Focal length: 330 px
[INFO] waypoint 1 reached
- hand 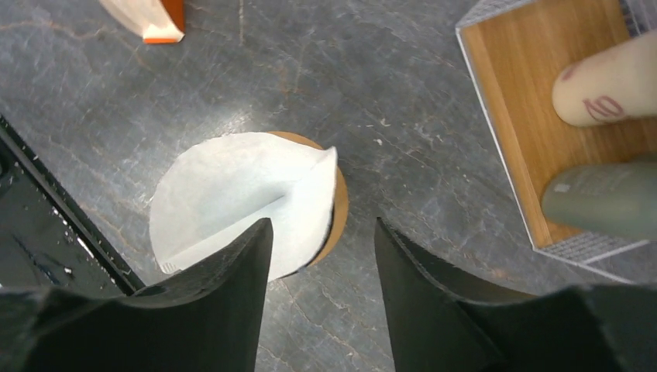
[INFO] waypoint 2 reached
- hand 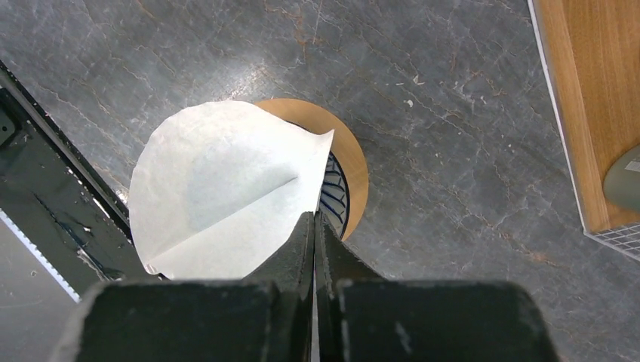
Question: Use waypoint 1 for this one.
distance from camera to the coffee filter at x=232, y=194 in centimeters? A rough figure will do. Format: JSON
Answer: {"result_cm": 20}

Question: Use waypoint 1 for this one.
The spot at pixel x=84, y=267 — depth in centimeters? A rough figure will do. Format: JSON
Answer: {"result_cm": 43}

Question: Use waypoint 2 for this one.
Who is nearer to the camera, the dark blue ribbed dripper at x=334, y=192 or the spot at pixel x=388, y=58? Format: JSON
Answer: {"result": "dark blue ribbed dripper at x=334, y=192"}

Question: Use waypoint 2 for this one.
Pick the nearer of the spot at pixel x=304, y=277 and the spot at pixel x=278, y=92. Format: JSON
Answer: {"result": "spot at pixel x=304, y=277"}

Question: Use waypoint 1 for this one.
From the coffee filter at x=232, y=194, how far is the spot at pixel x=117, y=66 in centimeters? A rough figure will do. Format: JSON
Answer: {"result_cm": 34}

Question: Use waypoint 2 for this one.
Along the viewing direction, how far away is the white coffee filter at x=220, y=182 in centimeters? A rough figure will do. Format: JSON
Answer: {"result_cm": 16}

